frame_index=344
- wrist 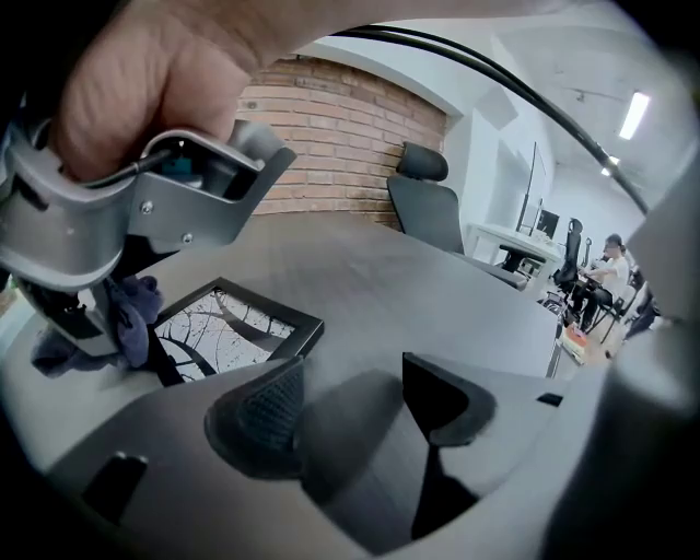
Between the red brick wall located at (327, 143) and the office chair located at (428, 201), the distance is fifty-four centimetres.
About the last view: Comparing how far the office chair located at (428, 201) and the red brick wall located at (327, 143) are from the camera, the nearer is the red brick wall.
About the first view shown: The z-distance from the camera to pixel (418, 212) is seventy-one centimetres.
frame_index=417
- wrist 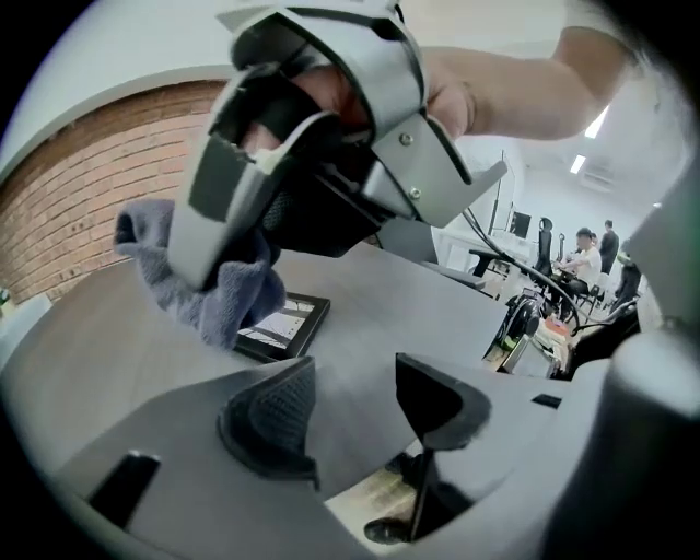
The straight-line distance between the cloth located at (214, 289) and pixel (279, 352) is nine centimetres.
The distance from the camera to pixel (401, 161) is seven centimetres.
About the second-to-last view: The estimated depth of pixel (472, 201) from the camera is eighty-eight centimetres.
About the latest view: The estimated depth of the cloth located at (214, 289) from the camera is eight centimetres.
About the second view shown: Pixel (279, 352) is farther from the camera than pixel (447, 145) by seven centimetres.
